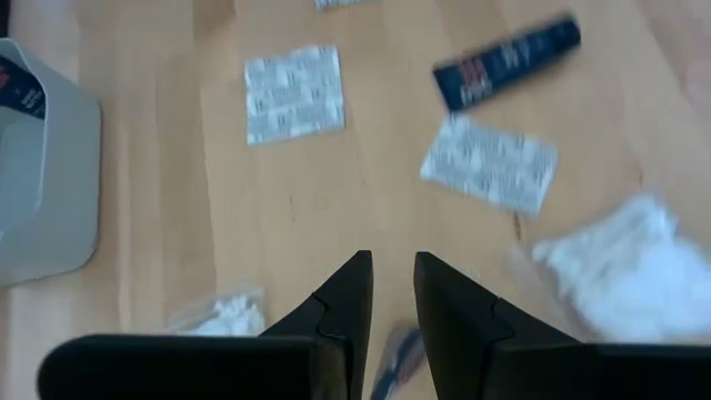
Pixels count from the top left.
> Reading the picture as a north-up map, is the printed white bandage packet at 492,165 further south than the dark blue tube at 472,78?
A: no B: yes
B
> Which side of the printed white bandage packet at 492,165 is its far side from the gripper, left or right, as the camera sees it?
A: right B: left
A
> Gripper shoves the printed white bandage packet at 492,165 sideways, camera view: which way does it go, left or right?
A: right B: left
A
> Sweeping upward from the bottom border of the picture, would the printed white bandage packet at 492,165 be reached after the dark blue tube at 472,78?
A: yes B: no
B
